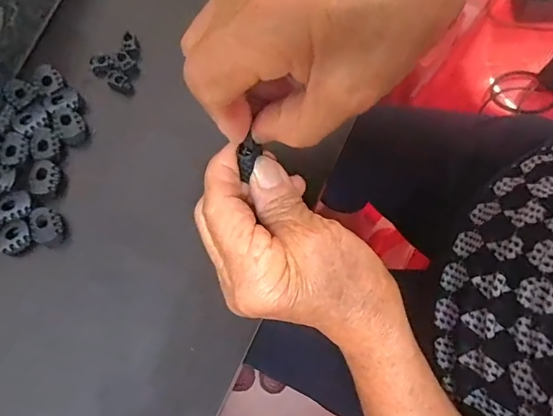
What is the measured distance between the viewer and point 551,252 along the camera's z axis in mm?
269

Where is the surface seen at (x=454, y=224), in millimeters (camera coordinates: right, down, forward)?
(204, 19, 498)

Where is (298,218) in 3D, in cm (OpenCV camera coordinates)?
(1.0, 0.5, 20.4)

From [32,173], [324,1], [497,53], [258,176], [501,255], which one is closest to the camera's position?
[324,1]

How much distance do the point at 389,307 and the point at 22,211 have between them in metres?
0.21

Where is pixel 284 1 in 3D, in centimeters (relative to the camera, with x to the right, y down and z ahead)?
(0.3, -6.6, 14.4)

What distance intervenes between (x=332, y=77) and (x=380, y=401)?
0.16 meters

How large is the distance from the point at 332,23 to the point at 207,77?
4.8 cm

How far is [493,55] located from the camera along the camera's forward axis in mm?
662

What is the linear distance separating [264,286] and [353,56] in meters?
0.10

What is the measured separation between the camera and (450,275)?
1.110 ft

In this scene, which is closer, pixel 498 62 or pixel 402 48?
pixel 402 48

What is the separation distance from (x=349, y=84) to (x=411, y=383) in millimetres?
150

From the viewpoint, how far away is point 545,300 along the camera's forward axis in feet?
0.84

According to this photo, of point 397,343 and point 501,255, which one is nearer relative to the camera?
point 397,343

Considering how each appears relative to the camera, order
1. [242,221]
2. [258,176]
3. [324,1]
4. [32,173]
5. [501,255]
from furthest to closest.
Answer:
[501,255] → [32,173] → [258,176] → [242,221] → [324,1]

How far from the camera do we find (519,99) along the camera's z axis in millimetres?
579

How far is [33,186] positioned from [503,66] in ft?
2.18

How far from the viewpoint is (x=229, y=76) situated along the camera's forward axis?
0.533 ft

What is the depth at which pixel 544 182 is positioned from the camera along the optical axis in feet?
1.01

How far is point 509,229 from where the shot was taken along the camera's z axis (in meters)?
0.31

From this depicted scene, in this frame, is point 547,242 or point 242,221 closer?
point 242,221

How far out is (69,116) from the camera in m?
0.28
